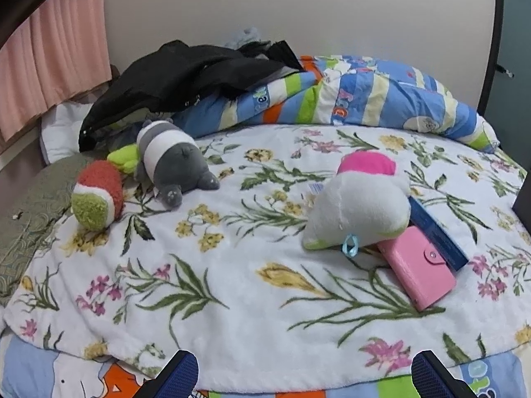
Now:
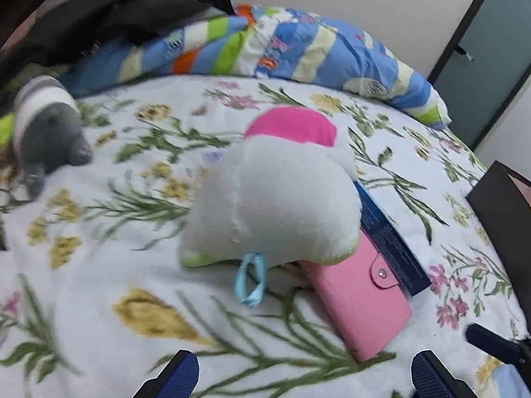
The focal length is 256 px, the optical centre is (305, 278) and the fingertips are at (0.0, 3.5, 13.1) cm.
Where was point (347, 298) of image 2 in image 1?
[409, 268]
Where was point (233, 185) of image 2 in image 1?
[337, 198]
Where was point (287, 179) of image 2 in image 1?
[367, 193]
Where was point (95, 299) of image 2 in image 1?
[241, 268]
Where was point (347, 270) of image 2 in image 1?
[408, 251]
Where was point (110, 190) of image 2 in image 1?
[243, 206]
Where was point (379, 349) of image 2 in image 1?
[431, 302]
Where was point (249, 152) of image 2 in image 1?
[344, 180]
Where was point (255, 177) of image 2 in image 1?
[349, 193]
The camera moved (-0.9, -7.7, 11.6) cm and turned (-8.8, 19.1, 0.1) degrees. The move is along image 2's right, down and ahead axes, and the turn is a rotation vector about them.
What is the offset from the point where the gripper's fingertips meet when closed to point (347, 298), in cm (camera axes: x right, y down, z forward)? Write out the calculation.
Same point in image 1: (409, 268)
Lens distortion: small
Without the rotation = (409, 268) rotated by (8.8, -19.1, -0.1) degrees = (319, 230)
Parallax in y = 230 − 298 = -68 px
Pixels from centre = 230 − 278 = -48 px
Depth = (focal length × move down − pixels from centre × move ahead) / parallax = (256 × (-7.7) − (-48) × 11.6) / (-68) = (-1971.2 − (-556.8)) / (-68) = -1414.4 / (-68) = 20.8 cm
Right of the camera = (x − centre x) × depth / focal length = (347 − 305) × 20.8 / 256 = 3.4 cm
Down from the camera = (y − centre y) × depth / focal length = (298 − 278) × 20.8 / 256 = 1.6 cm
From the fingertips = (right, down, depth) − fingertips = (3.4, 1.6, 20.8) − (0.0, 3.5, 13.1) = (3.4, -1.9, 7.7) cm
If I closed now, would that point be between the fingertips? no
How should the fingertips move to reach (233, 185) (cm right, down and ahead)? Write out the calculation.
Same point in image 1: (337, 198)
Lens distortion: too large to triangulate
Depth ≈ 15.4 cm
Right of the camera ≈ -4.7 cm
Down from the camera ≈ -6.0 cm
From the fingertips = (right, down, depth) − fingertips = (-4.7, -6.0, 15.4) − (0.0, 3.5, 13.1) = (-4.7, -9.5, 2.3) cm
If I closed now, would that point be between the fingertips? no
